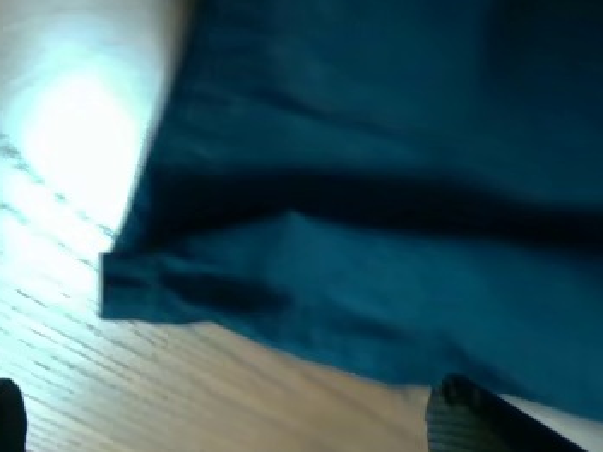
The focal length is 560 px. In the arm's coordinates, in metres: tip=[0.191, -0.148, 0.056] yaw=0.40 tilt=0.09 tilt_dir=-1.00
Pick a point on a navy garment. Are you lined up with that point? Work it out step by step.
Navy garment: at (453, 194)
Going straight down, the gripper lands at: (221, 200)
Gap right in the image: about 0.063 m
Gap up in the image: about 0.003 m
Image right, in the arm's axes = (cos(yaw), sin(yaw)) = (cos(0.40), sin(0.40)) = (0.921, 0.389)
Image up, in the arm's axes = (-sin(yaw), cos(yaw)) = (-0.389, 0.921)
Move = gap right * image right + gap up * image up = 0.063 * (0.921, 0.389) + 0.003 * (-0.389, 0.921) = (0.057, 0.027) m
New position = tip + move = (0.191, -0.148) + (0.057, 0.027) = (0.248, -0.121) m
Length of the move = sqrt(0.057^2 + 0.027^2) = 0.063 m
Lined up (within 0.02 m)? 0.063 >= 0.02, so no
